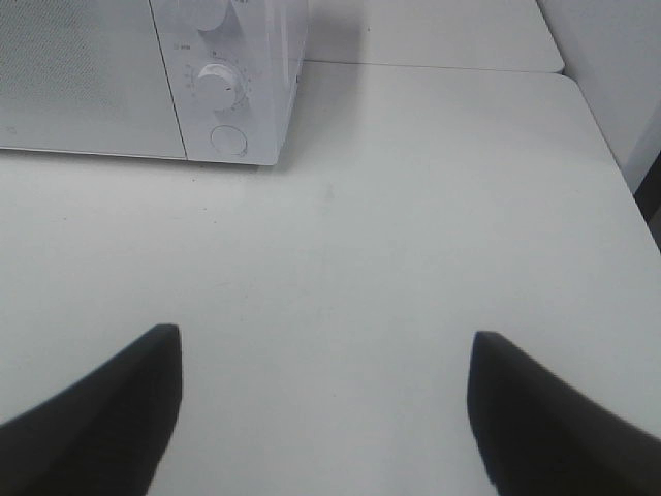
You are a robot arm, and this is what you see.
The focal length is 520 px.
- What's the z-distance of the microwave at 156,72 from the camera?
- 44.7cm
- Please estimate how far the microwave at 156,72 lies from the spot at 469,306.
- 32.9cm
- Give the depth of the spot at 469,306 relative to the camera.
- 41.9cm
- Let me check the distance from the spot at 542,363 to the spot at 217,396.
- 23.8cm
